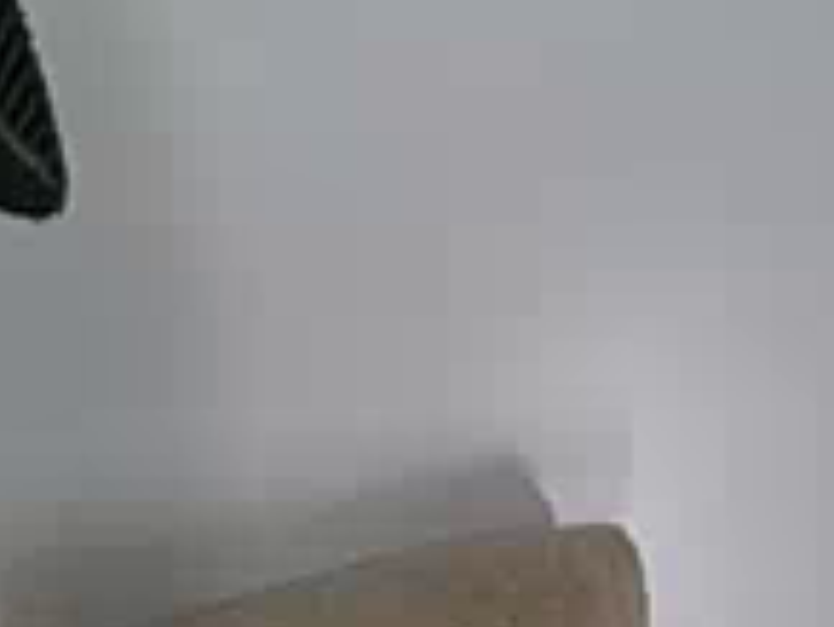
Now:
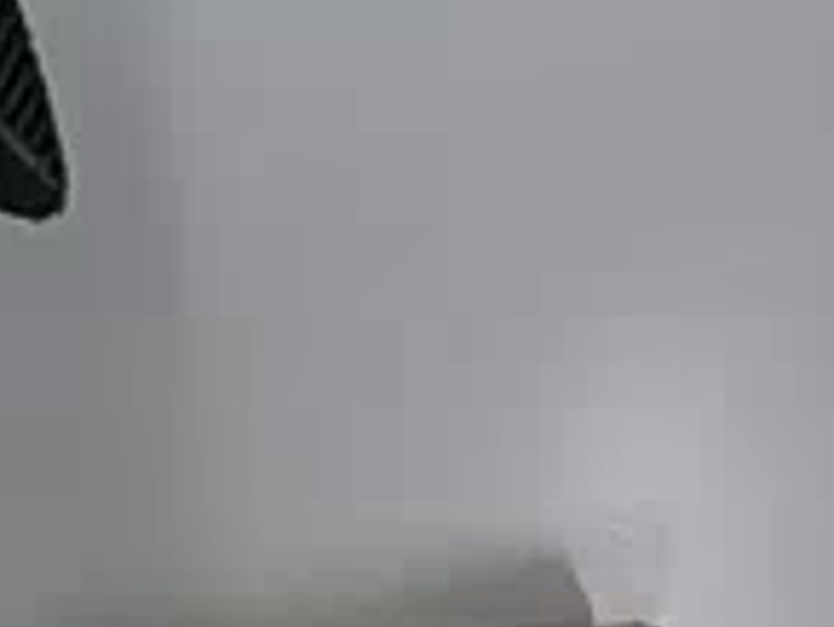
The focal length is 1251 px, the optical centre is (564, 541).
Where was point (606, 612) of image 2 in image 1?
[568, 515]
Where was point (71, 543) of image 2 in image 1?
[25, 444]
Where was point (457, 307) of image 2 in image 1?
[407, 201]
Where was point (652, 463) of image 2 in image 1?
[612, 364]
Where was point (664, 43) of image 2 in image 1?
out of view
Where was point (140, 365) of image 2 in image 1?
[87, 258]
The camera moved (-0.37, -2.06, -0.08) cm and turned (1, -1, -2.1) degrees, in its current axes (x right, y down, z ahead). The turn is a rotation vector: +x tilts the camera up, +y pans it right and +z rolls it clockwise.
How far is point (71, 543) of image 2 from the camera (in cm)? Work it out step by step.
In image 1: (25, 444)
Lens distortion: small
Without the rotation = (25, 444) rotated by (-1, 1, 2.1) degrees = (55, 447)
Shift in y = 447 - 543 = -96 px
Pixels from centre = 447 - 541 = -94 px
Depth = (focal length * move down - pixels from centre * move ahead) / shift = (1251 * (-2.06) - (-94) * (-0.08)) / (-96) = (-2577.06 - 7.52) / (-96) = -2584.58 / (-96) = 26.9 cm
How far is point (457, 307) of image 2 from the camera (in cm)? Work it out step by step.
In image 1: (407, 201)
Lens distortion: small
Without the rotation = (407, 201) rotated by (-1, 1, 2.1) degrees = (442, 220)
Shift in y = 220 - 307 = -87 px
Pixels from centre = 220 - 541 = -321 px
Depth = (focal length * move down - pixels from centre * move ahead) / shift = (1251 * (-2.06) - (-321) * (-0.08)) / (-87) = (-2577.06 - 25.68) / (-87) = -2602.74 / (-87) = 29.9 cm
